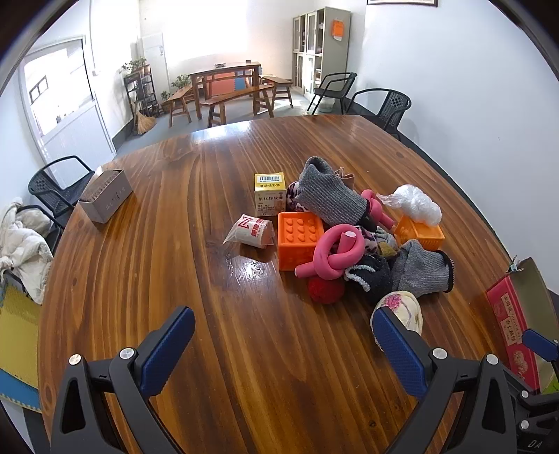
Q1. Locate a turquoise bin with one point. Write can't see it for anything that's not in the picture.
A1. can't see it

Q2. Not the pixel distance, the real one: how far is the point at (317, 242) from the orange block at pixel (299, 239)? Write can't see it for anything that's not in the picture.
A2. Around 0.8 in

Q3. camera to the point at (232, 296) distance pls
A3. Around 9.5 in

